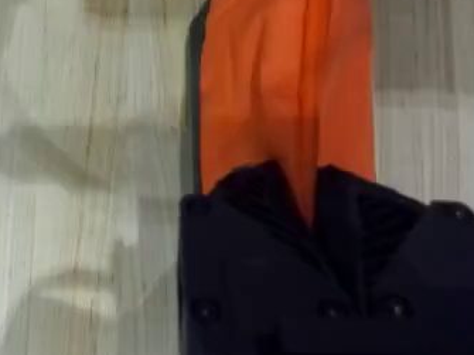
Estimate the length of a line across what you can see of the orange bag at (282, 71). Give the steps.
Actual size ≈ 6.7 cm
Edge pixels: (200, 74), (370, 69)
Apparent size = √((370 - 200)² + (74 - 69)²) = 170 px
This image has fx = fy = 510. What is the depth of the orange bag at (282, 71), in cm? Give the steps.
Distance from the camera = focal length × actual size / apparent size = 510 × 6.7 / 170 = 20.1 cm
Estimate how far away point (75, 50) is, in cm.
28.1
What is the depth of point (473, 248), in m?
0.144
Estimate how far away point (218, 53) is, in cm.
21.2
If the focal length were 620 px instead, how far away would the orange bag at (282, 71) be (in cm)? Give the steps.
Distance from the camera = focal length × actual size / apparent size = 620 × 6.7 / 170 = 24.4 cm
